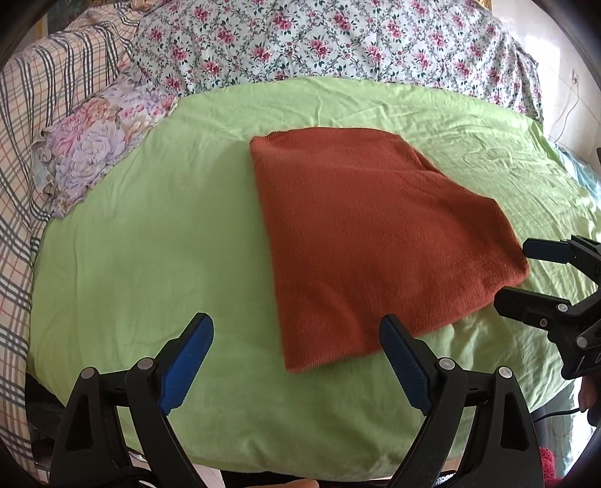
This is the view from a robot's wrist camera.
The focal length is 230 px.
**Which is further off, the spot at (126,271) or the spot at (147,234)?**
spot at (147,234)

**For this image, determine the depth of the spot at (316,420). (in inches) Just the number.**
5.3

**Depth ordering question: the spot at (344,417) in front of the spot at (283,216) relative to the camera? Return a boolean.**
true

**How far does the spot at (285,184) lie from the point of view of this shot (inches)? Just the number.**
9.8

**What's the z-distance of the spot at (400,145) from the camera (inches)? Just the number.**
11.6

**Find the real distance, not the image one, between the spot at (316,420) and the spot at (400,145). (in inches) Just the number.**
13.9

